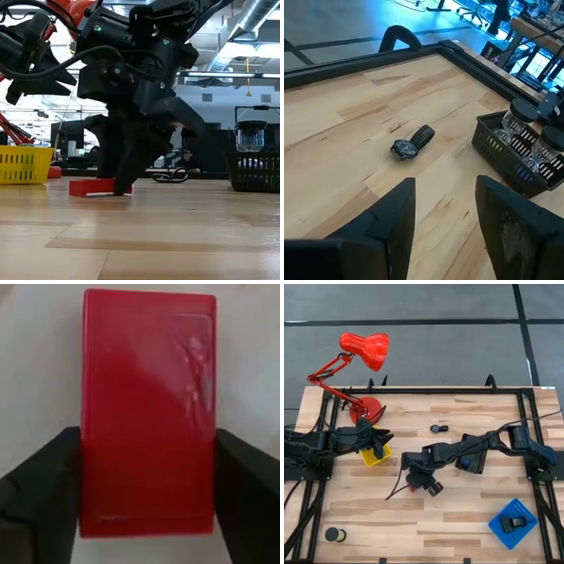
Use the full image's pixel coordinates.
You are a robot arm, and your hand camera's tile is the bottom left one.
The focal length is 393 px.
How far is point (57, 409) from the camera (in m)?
0.110
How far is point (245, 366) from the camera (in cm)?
11.1
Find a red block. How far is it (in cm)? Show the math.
Position in the image: (147, 402)
Opposite edges: (146, 535), (149, 291)
Apparent size = √((149 - 146)² + (535 - 291)²) = 244 px
Real size ≈ 5.8 cm
Distance from the camera = focal length × real size / apparent size = 393 × 5.8 / 244 = 9.3 cm
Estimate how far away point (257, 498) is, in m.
0.075
